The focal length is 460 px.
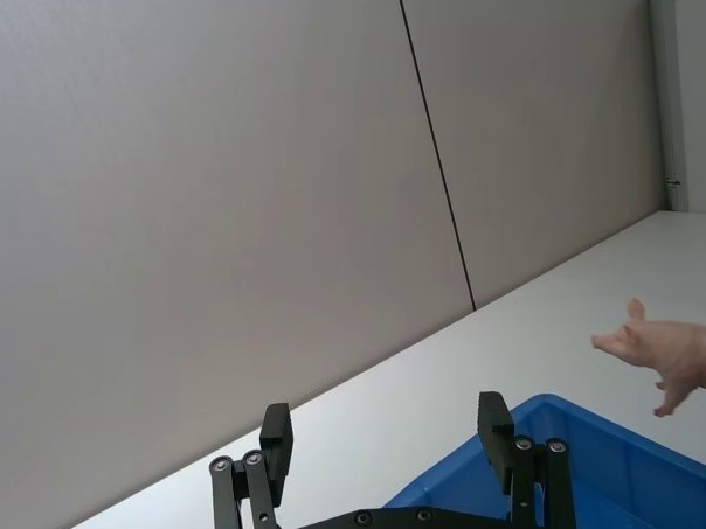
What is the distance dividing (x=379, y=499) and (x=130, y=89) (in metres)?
0.43

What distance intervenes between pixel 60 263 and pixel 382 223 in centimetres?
33.6

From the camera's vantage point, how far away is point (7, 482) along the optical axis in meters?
0.42

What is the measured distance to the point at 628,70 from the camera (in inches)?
26.95

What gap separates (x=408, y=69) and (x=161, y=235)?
337mm

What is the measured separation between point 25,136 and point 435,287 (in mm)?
468

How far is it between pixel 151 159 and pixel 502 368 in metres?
0.42

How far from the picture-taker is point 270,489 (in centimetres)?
14.8

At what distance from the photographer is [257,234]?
0.49 m

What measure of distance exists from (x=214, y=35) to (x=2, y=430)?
41.6cm

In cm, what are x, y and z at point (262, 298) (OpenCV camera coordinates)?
(-9.9, 3.7, 50.6)

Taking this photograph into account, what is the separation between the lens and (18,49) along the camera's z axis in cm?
38.7

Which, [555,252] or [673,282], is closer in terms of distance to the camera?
[673,282]

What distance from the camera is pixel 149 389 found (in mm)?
467

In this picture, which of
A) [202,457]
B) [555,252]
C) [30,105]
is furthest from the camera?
[555,252]

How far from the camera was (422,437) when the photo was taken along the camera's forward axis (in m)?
0.44

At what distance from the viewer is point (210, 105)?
0.46m

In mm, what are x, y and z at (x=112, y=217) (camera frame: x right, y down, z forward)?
(-224, -44, 429)

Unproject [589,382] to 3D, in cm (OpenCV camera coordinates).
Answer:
(22.9, 11.5, 44.2)

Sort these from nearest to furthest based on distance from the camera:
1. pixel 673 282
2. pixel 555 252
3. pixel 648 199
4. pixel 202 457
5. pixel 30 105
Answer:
pixel 30 105 < pixel 202 457 < pixel 673 282 < pixel 555 252 < pixel 648 199

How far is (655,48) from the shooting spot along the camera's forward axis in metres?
0.68

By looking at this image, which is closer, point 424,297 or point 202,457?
point 202,457

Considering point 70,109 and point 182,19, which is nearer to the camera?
point 70,109
